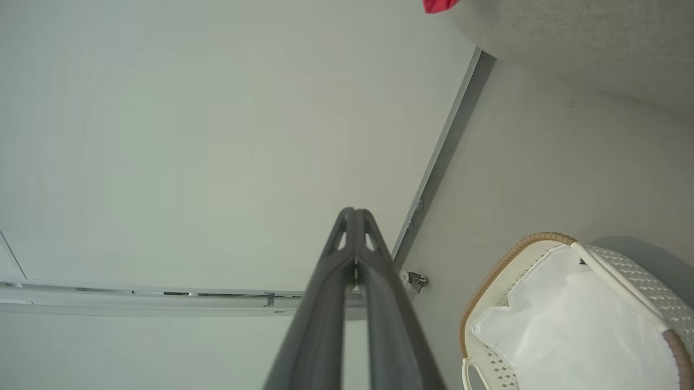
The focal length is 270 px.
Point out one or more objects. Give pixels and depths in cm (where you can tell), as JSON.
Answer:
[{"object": "basket", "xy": [504, 266], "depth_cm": 40.2}, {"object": "clothing", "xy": [439, 6]}, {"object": "seat", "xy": [569, 38], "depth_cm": 21.0}]

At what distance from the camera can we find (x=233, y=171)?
0.707m

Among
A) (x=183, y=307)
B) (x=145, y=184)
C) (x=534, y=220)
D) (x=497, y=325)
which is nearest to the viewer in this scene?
(x=497, y=325)

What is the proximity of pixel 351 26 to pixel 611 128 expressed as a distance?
537mm

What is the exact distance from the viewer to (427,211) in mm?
960

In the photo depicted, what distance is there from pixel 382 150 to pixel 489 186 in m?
0.297

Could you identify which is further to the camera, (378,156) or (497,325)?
(378,156)

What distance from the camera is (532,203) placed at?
21.89 inches

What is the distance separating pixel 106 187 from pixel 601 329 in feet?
3.281

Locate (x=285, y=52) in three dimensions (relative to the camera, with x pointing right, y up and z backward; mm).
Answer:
(-141, 367, -588)

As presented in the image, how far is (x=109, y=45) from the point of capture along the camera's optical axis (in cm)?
48.0

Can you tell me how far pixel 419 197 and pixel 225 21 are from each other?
2.202 feet

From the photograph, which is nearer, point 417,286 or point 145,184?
point 145,184

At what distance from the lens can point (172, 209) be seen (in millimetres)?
697

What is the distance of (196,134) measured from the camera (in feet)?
2.022

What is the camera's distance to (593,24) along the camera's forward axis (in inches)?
7.10

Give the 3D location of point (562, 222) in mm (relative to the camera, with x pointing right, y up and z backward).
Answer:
(406, -14, -488)

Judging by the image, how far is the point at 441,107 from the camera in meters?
0.691
